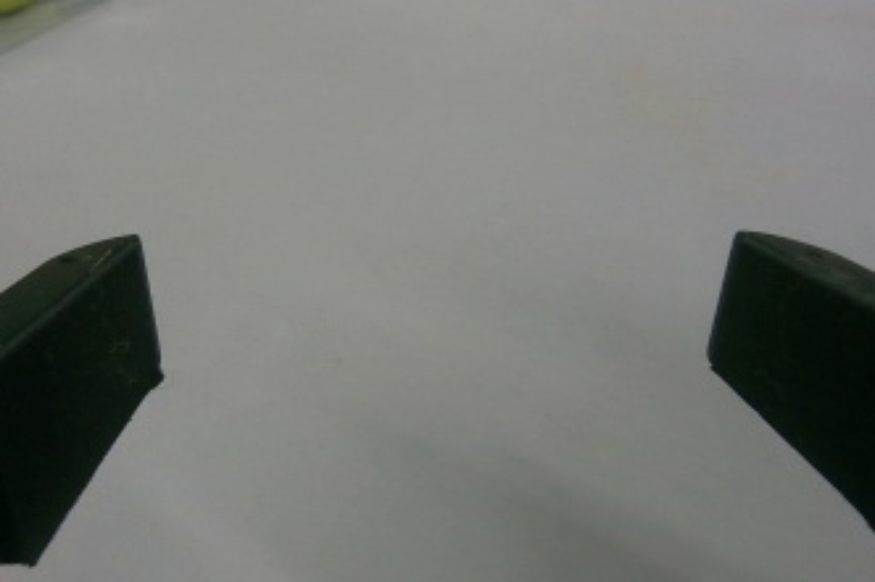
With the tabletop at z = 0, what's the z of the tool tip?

The fingertips are 0.050 m off the tabletop.

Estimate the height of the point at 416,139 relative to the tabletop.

Measured up from the tabletop, the point at 416,139 is at 0.000 m.

